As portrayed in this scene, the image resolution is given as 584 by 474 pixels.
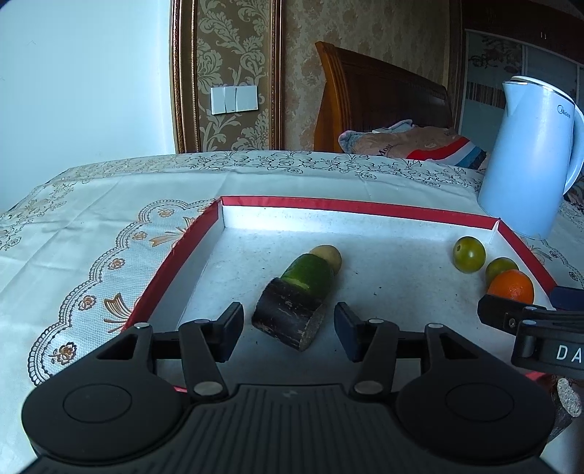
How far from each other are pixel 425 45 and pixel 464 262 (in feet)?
7.41

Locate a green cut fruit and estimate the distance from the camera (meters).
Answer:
(310, 274), 0.174 meters

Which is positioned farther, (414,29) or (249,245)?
(414,29)

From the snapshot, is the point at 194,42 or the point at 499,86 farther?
the point at 499,86

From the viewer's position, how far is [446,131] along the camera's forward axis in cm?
154.0

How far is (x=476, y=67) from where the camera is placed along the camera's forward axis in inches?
89.63

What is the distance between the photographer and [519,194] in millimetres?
284

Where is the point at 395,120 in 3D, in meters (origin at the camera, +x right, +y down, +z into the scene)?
(0.607, -0.696, 1.360)

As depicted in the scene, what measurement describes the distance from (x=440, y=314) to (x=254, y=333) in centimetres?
13.7

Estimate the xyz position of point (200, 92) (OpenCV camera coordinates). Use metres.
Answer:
(-0.267, -0.454, 0.710)

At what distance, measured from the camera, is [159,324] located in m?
0.15

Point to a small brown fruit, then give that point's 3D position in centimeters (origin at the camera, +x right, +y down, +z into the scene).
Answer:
[329, 255], at (3.0, 1.0, 20.0)

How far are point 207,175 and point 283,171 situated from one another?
0.398ft

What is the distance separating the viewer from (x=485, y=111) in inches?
96.76

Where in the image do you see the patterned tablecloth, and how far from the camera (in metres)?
(91, 237), 0.259 metres

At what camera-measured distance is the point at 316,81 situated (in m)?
1.05

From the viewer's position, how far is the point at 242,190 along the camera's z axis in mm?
361

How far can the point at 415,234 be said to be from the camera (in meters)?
0.26

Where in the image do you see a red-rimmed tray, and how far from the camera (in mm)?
(365, 210), 259 mm

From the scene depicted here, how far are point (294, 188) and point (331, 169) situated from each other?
11.3 cm
